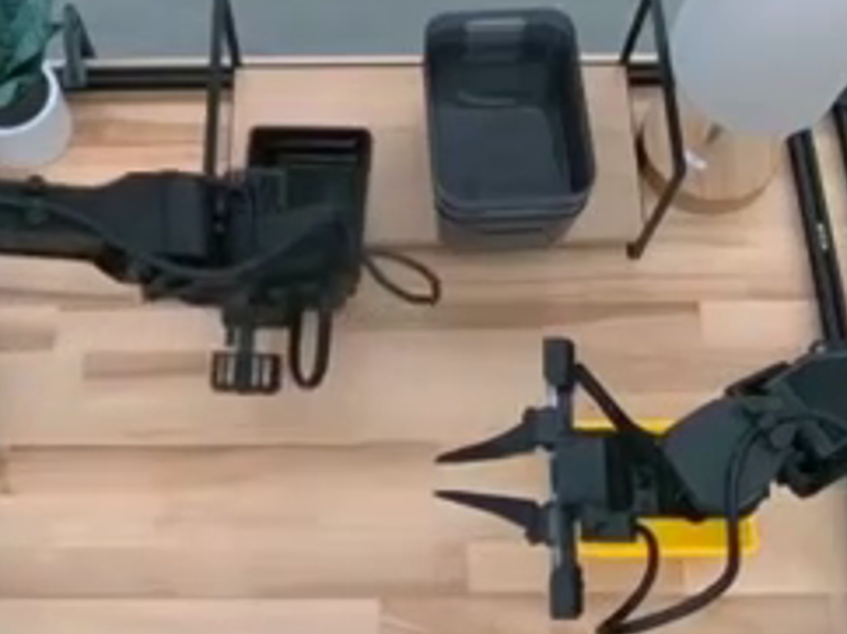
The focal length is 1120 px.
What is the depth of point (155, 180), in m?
0.735
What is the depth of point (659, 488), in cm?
71.0
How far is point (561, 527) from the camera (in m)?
0.723
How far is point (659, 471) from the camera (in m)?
0.711
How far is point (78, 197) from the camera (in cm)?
71.5
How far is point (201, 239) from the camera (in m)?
0.728
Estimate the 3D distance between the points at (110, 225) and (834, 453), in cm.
47.9
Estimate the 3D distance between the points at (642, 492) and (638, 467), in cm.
1.6
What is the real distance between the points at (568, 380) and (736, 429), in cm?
12.3
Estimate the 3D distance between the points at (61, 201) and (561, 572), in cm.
39.5
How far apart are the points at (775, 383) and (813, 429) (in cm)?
3.6
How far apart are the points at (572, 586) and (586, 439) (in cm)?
10.1
